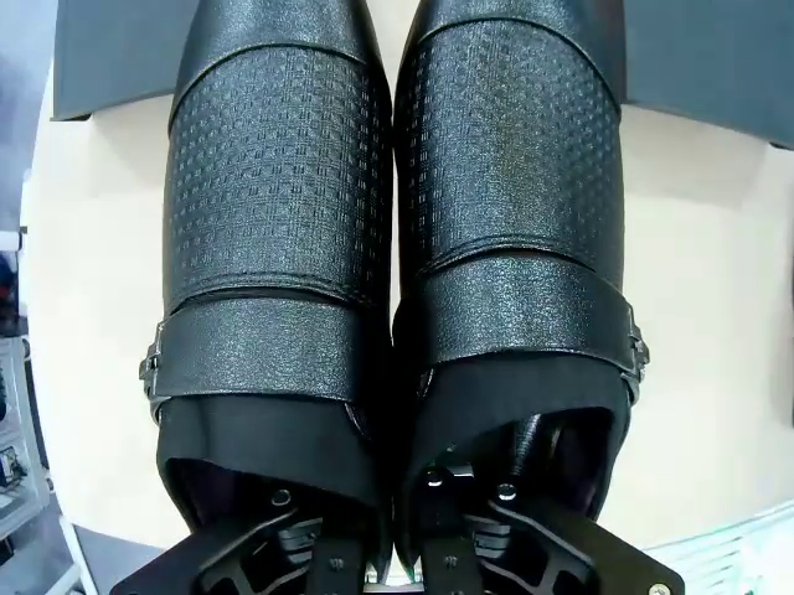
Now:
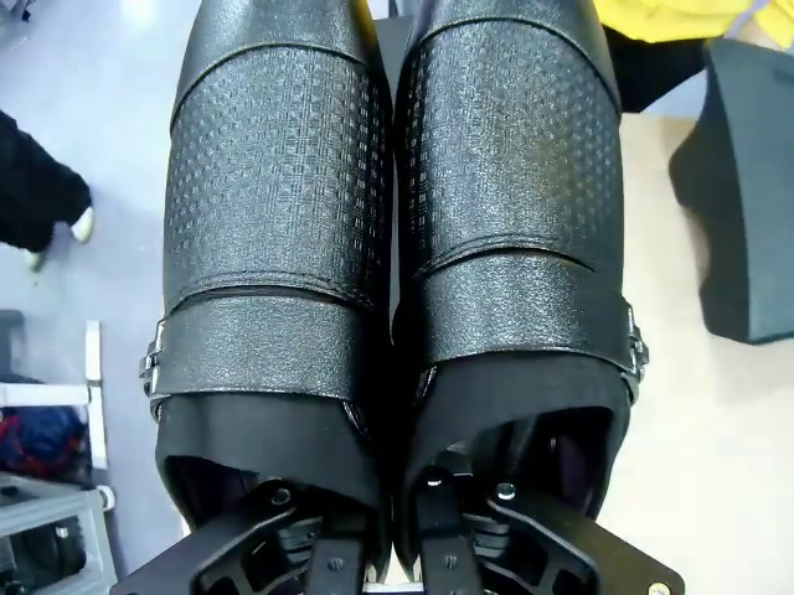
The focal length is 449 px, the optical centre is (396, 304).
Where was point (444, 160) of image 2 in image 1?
moved
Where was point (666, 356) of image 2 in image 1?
hidden
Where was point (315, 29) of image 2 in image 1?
moved
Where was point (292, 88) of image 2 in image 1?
moved
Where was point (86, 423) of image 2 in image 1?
[16, 272]
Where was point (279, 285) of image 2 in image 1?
moved
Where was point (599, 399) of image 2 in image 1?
on the gripper
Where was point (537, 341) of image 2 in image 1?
moved
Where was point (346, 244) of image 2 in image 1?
moved
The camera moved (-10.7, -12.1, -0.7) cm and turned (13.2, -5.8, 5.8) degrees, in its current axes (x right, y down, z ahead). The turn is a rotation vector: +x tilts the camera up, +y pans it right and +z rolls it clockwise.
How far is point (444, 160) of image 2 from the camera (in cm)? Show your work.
Match in image 1: it moved, so can't triangulate
Estimated depth ≈ 11.5 cm
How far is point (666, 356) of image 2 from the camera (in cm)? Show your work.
Match in image 1: hidden, so can't triangulate
Estimated depth ≈ 33.5 cm
